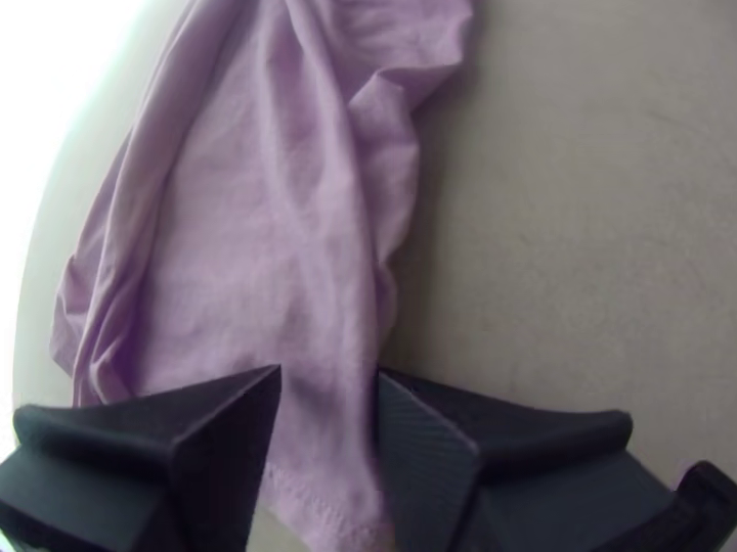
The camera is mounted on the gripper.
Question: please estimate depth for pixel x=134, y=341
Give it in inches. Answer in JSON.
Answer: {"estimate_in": 5.8}

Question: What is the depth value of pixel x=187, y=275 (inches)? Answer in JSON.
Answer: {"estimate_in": 5.7}

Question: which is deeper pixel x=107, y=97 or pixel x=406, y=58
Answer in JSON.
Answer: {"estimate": "pixel x=107, y=97"}

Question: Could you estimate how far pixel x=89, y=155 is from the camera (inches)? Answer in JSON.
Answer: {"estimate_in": 9.0}

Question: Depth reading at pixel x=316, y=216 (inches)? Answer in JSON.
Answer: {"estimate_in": 4.5}

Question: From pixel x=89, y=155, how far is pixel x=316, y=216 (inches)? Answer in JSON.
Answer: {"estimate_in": 10.7}

